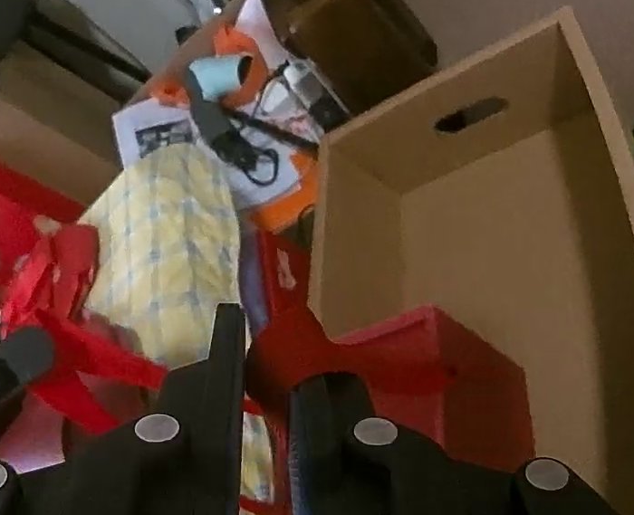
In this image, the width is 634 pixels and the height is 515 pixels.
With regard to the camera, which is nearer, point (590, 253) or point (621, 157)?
point (621, 157)

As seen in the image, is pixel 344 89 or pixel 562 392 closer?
pixel 562 392

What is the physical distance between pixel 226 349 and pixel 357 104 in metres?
0.406

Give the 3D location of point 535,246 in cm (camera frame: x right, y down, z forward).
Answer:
(17.2, -0.4, 41.7)

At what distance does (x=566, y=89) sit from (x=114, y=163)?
2.452 feet

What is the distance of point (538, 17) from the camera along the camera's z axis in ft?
1.535

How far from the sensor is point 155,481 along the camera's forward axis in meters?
0.085

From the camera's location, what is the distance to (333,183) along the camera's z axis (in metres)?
0.459

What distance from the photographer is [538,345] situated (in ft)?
1.264

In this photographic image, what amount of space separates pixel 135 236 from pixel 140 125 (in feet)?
1.476

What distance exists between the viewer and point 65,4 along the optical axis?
0.973 metres

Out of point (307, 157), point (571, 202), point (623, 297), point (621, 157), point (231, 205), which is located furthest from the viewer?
point (307, 157)

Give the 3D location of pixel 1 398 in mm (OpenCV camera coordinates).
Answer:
(-106, 53, 167)

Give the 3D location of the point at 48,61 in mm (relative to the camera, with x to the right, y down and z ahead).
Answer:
(-504, -362, 918)

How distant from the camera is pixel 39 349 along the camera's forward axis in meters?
0.183

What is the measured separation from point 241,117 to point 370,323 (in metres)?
0.397

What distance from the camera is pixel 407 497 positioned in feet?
0.264

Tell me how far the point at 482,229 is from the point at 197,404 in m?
0.395

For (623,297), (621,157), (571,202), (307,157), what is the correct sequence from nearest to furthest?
(621,157)
(623,297)
(571,202)
(307,157)

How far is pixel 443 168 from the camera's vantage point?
49.8cm

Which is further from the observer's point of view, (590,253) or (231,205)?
(231,205)

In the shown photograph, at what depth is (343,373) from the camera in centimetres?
11.2

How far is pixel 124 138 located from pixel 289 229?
362 mm
